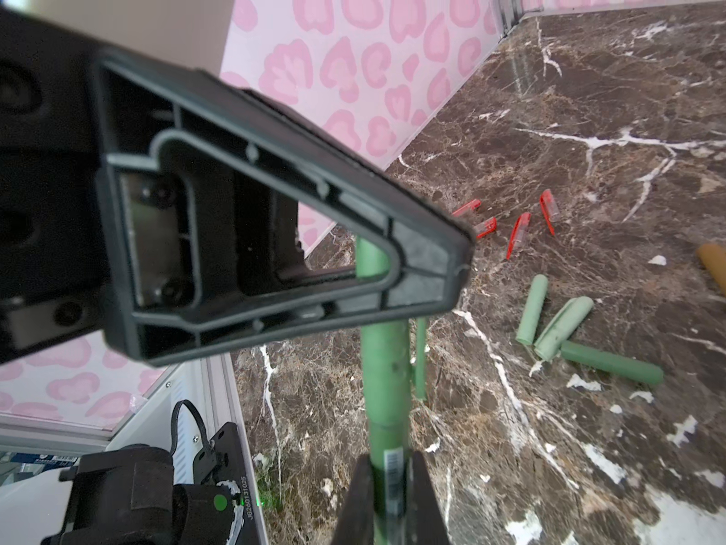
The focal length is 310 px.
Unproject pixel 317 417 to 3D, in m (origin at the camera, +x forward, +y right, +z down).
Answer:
(0.344, -0.048, 0.150)

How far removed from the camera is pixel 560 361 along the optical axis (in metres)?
0.23

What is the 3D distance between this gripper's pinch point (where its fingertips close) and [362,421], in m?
0.23

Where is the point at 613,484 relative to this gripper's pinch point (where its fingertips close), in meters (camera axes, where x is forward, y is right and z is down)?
(0.089, 0.155, 0.077)

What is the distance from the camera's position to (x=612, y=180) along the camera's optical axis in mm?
274

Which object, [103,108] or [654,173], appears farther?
[654,173]

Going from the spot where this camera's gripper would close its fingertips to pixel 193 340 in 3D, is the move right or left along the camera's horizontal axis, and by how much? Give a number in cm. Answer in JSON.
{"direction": "left", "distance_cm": 4.9}

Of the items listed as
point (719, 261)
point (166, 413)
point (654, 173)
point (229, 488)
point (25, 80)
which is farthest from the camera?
point (166, 413)

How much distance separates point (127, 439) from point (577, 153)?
772mm

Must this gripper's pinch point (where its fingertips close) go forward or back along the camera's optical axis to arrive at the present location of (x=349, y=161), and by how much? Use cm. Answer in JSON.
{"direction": "back", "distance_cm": 2.6}

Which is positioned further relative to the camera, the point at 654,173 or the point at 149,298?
the point at 654,173

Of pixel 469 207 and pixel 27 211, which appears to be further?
pixel 469 207

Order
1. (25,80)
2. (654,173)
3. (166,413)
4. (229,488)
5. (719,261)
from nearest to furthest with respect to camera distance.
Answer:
1. (25,80)
2. (719,261)
3. (654,173)
4. (229,488)
5. (166,413)

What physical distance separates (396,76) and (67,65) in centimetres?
55.1

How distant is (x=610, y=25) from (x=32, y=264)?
572 millimetres

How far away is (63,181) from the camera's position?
6.9 cm

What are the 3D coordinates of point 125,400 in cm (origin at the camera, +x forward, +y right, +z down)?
(58.0, -42.1, 21.4)

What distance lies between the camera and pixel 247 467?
0.37 m

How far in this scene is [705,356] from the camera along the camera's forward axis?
183 millimetres

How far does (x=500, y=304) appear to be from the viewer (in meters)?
0.28

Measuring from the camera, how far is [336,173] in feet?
0.20

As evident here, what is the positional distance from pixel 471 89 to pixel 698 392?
45.3 centimetres

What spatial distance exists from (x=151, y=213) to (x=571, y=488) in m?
0.27

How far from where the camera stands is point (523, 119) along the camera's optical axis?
37.8 centimetres

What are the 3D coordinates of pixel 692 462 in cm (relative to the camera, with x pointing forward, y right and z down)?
(16.7, 19.8, 10.6)

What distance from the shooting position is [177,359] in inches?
3.10

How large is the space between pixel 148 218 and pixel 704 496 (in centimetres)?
29.0
